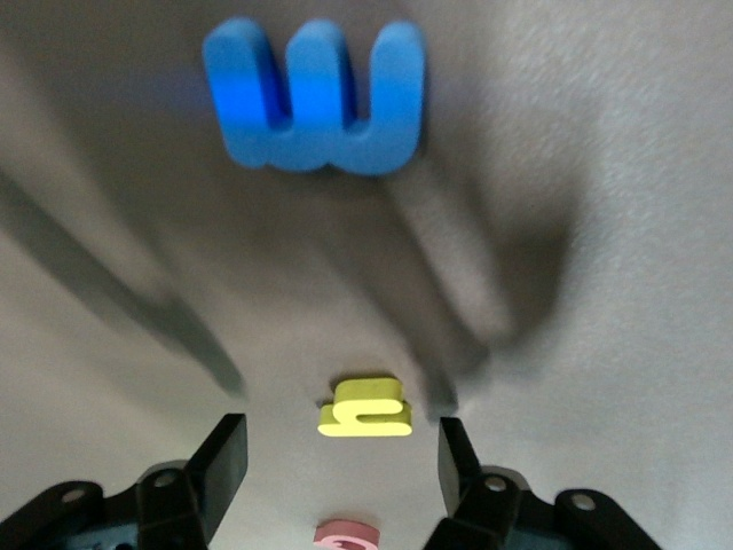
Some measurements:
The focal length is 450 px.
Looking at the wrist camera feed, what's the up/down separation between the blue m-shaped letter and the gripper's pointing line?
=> up: 9.7 centimeters
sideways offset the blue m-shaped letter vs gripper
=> left: 0.3 centimeters
